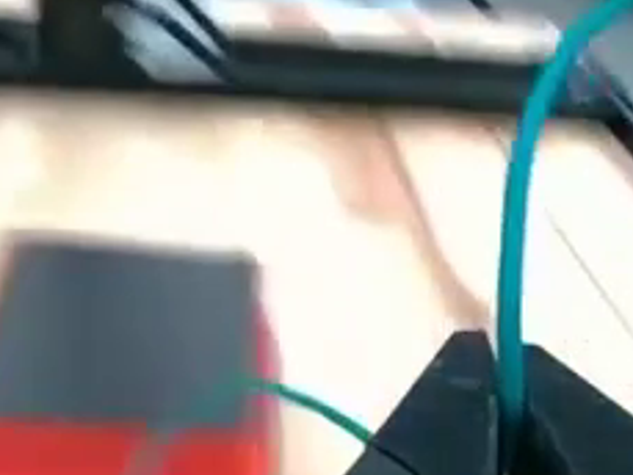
How far does the camera sit from the spot at (385, 150) (m)? Just the number. 0.555
I'm trying to figure out how much farther back the spot at (230, 183) is than the spot at (197, 440). Any idea (m)? Just the number. 0.217
Tell me the distance from the camera to the spot at (4, 205). Report lengths in m. Just the number. 0.451
